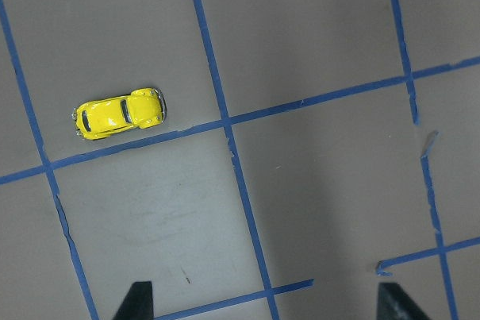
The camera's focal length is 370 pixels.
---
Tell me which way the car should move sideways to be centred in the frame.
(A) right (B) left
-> A
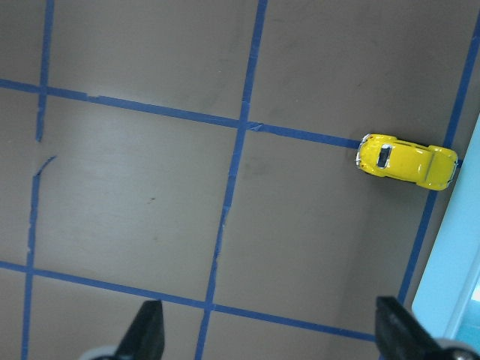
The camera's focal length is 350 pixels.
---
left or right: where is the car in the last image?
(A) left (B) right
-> B
